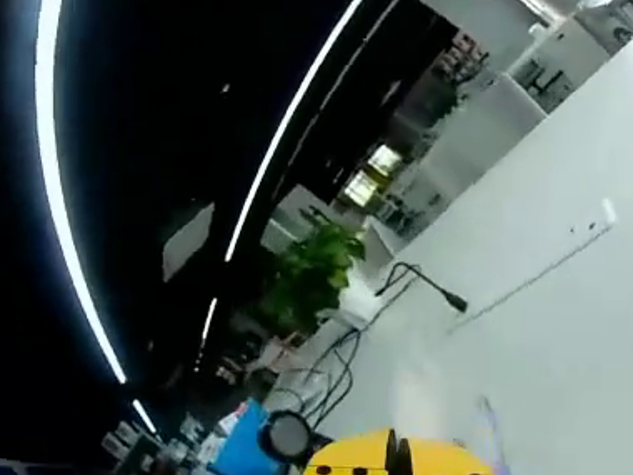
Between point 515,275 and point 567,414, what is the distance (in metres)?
0.128

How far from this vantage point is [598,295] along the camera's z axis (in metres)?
0.122

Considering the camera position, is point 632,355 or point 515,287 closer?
point 632,355

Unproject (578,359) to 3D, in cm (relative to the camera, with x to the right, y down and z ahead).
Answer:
(10.6, 5.1, 11.0)

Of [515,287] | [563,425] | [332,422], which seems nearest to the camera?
[563,425]

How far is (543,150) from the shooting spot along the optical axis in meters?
0.317

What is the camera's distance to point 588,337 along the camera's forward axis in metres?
0.112

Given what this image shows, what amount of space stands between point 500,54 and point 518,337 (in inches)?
194.46

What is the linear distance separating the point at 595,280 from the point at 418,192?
419.6 centimetres

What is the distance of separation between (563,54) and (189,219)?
4.241 m

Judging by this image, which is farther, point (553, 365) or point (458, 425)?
point (458, 425)

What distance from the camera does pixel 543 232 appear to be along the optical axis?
20.9cm

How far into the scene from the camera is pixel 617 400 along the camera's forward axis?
7.8 cm

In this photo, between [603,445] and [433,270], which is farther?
[433,270]

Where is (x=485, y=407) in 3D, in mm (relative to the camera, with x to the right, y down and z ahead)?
(80, 86, 146)

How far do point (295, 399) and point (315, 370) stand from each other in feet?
0.210

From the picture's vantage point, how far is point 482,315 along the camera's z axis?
214mm

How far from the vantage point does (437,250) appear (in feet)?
1.378

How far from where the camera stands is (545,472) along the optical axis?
0.281 feet

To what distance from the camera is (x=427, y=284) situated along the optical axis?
1.202ft

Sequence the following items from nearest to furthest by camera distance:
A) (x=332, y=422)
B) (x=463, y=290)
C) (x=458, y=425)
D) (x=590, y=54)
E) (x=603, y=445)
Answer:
1. (x=603, y=445)
2. (x=458, y=425)
3. (x=463, y=290)
4. (x=332, y=422)
5. (x=590, y=54)

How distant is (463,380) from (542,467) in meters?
0.091

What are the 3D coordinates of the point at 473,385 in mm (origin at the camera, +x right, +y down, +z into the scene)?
(83, 82, 168)
